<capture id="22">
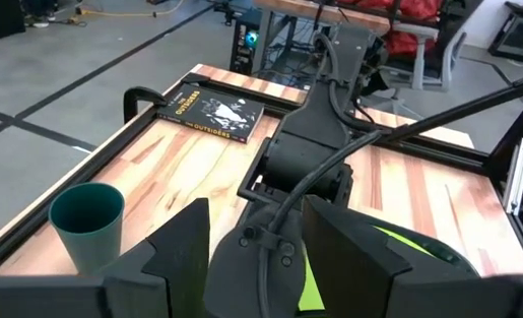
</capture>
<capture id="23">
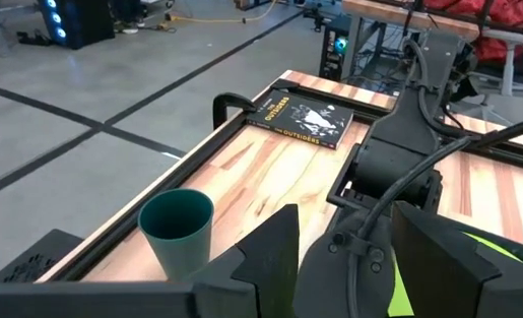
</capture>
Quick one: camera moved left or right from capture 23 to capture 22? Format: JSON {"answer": "right"}
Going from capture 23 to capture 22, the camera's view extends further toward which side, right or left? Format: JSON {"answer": "right"}
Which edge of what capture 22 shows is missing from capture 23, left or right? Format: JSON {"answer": "right"}
